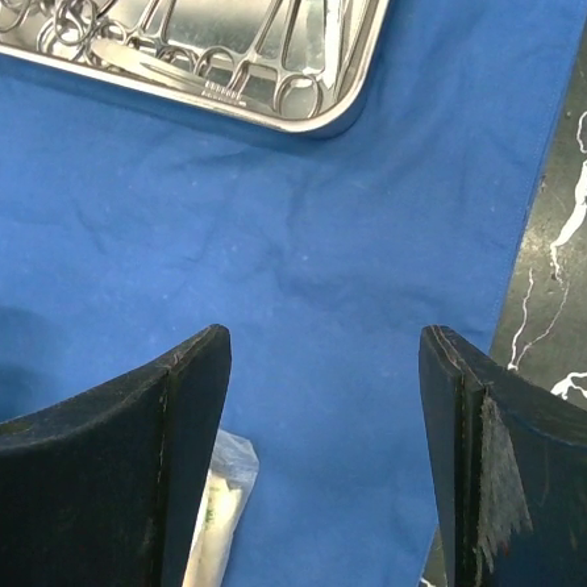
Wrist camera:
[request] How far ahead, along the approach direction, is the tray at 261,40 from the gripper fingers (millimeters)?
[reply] That'd be 181 millimeters.
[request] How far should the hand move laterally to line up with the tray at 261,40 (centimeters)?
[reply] Just about 3.5 centimeters to the left.
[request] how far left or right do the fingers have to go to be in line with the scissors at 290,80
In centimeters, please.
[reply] 2.0 centimeters to the left to line up with the scissors at 290,80.
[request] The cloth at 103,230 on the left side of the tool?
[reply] yes
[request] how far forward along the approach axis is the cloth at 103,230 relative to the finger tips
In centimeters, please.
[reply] About 11.5 centimeters.
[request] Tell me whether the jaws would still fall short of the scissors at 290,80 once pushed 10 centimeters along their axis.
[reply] yes
